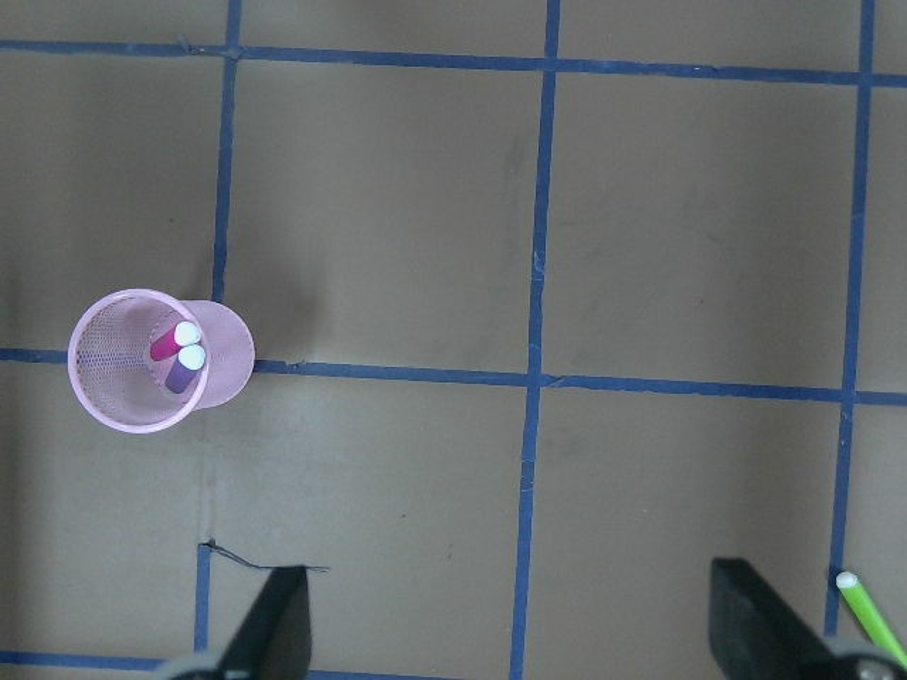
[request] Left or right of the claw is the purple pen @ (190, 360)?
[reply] Hmm, left.
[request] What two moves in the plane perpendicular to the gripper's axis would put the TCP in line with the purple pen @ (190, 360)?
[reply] You'd move 0.169 m left and 0.025 m up.
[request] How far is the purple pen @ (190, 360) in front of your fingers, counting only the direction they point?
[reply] The purple pen @ (190, 360): 0.229 m.
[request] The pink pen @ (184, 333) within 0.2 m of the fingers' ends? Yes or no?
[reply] No.
